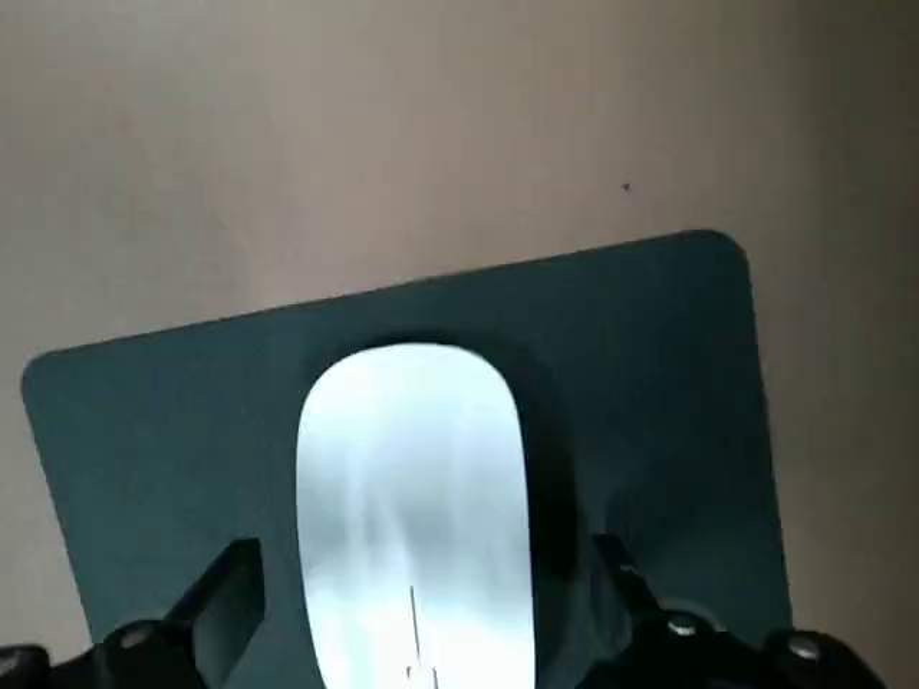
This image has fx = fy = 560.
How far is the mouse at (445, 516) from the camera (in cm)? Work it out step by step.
Physical span ~ 6.1 cm
Opposite edges: (297, 525), (528, 511)
Span in the image = sqrt((528 - 297)**2 + (525 - 511)**2) = 231 px
Distance = focal length * physical span / span in the image = 560 * 6.1 / 231 = 14.8 cm
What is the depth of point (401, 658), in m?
0.15
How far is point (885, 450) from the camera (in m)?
0.14
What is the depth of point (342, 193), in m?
0.15
